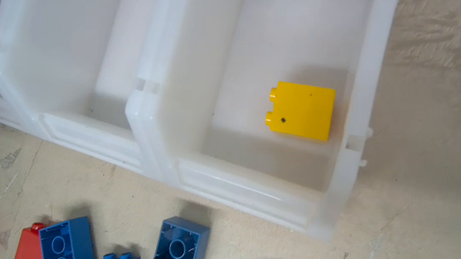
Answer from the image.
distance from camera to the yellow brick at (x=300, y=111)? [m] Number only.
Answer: 0.186
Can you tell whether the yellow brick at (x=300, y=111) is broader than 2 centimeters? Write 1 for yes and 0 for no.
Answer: 1
